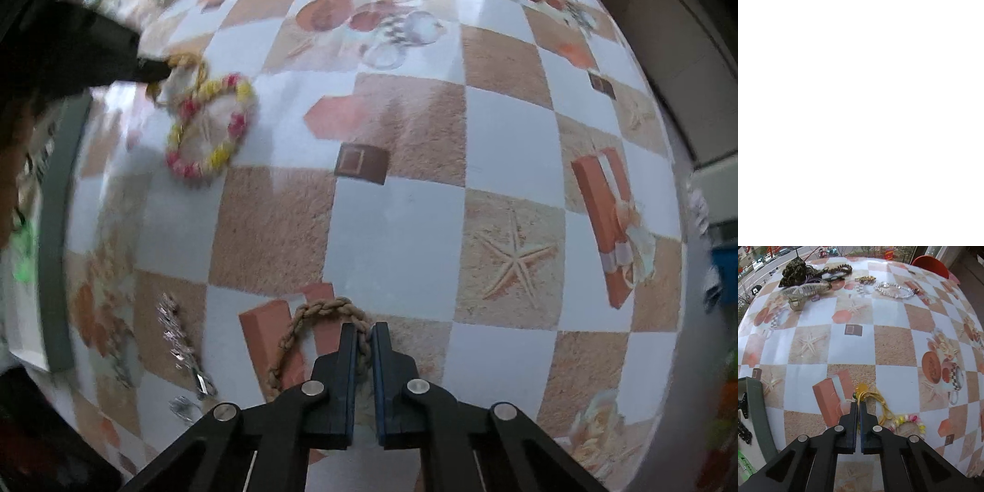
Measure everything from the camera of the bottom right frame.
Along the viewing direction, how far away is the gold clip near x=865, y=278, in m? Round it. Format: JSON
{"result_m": 0.21}
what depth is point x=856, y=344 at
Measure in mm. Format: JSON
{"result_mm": 164}
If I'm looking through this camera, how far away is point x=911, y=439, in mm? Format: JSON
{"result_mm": 62}
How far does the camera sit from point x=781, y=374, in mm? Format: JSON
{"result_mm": 144}
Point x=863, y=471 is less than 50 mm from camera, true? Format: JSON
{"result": false}
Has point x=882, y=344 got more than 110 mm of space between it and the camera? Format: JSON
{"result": true}
